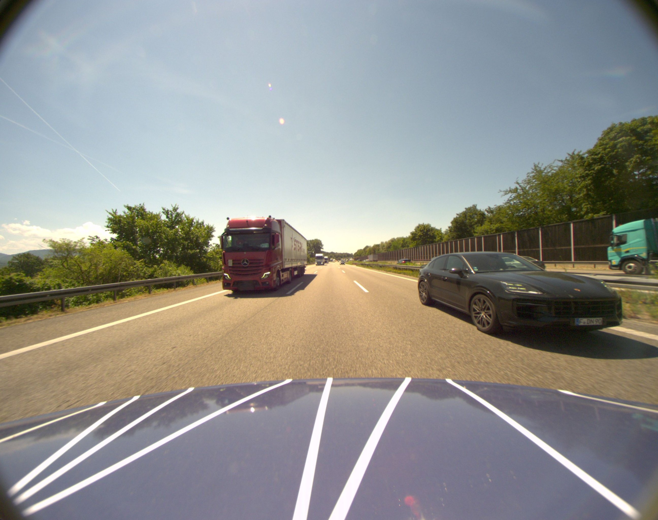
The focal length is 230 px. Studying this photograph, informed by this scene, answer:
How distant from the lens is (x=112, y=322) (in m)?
6.97

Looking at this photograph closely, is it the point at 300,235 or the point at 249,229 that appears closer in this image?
the point at 249,229

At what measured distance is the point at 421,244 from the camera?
2996 inches

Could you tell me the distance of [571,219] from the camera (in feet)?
92.9

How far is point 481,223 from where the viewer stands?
4608 cm

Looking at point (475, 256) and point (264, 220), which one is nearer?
point (264, 220)

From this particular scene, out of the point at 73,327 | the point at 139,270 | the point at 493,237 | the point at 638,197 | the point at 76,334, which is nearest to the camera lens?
the point at 76,334

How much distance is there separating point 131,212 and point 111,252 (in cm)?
767

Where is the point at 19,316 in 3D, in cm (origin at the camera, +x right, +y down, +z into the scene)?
(-1260, 216, 936)

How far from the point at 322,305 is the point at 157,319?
526 centimetres

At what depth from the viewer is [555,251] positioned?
29290mm

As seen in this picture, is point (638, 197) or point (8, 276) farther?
point (638, 197)

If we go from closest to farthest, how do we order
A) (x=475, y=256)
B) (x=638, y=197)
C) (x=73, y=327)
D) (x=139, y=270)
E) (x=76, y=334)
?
(x=76, y=334)
(x=73, y=327)
(x=139, y=270)
(x=638, y=197)
(x=475, y=256)

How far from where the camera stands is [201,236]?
1009 inches

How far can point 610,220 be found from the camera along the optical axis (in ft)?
76.4

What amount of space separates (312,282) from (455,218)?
44.2 meters

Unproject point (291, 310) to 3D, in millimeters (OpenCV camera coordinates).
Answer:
(-1318, 1617, 7823)

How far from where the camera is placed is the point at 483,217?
4758 cm

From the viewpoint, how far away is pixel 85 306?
1049cm

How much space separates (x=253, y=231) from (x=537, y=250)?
126 ft

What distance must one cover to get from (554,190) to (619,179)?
743 cm

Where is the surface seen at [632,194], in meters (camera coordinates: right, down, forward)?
(28.66, -6.44, 21.94)

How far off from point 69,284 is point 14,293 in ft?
6.87
